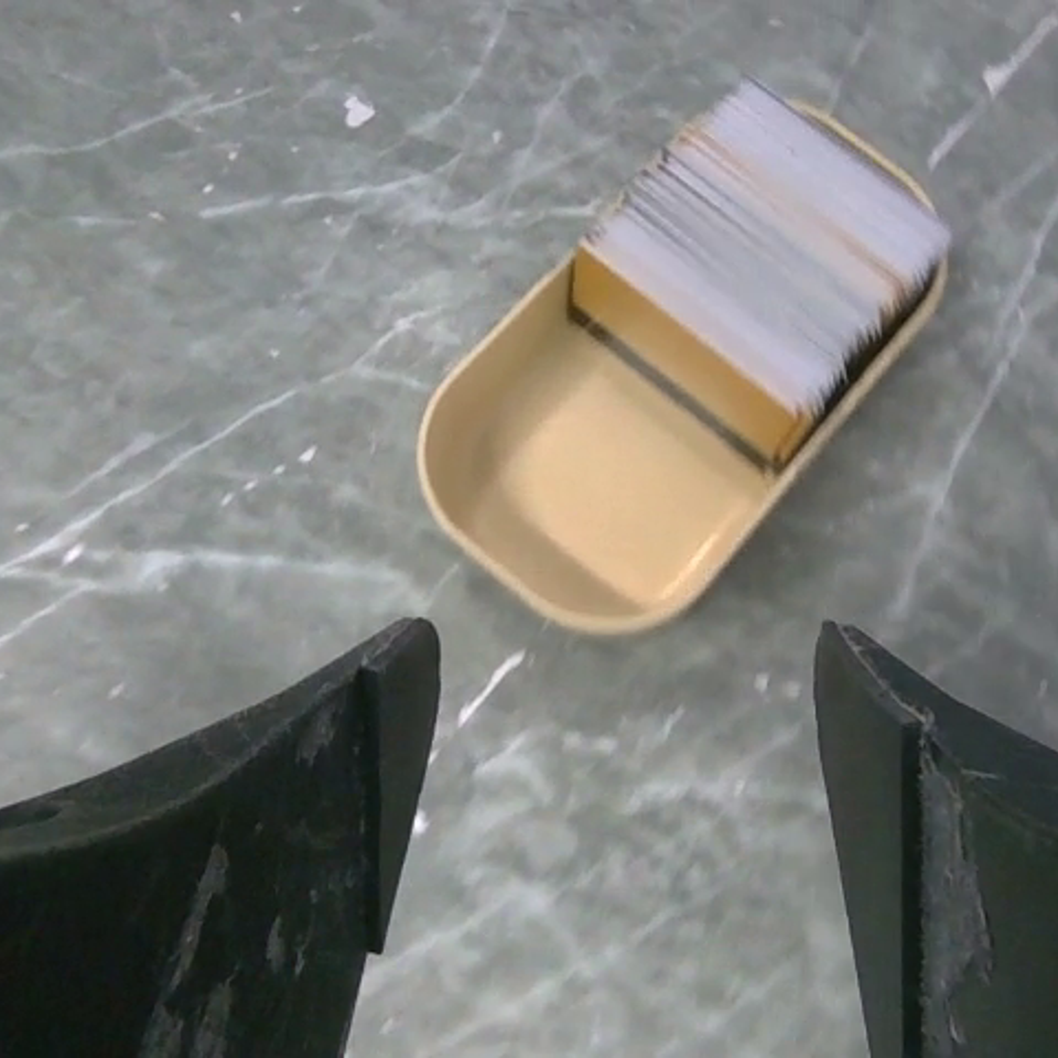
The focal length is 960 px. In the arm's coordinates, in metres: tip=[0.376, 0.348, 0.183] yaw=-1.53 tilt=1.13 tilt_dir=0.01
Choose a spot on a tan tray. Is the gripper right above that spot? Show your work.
Tan tray: pixel (587, 490)
Where the gripper would land: (605, 713)
Error right in the picture: about -0.007 m
Error up in the picture: about 0.074 m
Picture right, in the arm's axes = (cos(yaw), sin(yaw)) = (cos(-1.53), sin(-1.53)) = (0.041, -0.999)
Picture up, in the arm's axes = (-sin(yaw), cos(yaw)) = (0.999, 0.041)
Move = error right * picture right + error up * picture up = -0.007 * (0.041, -0.999) + 0.074 * (0.999, 0.041) = (0.074, 0.010) m
Target = tip + move = (0.376, 0.348) + (0.074, 0.010) = (0.450, 0.358) m
Distance to move = sqrt(0.074^2 + 0.010^2) = 0.075 m
Lined up (within 0.02 m)? 0.075 >= 0.02, so no
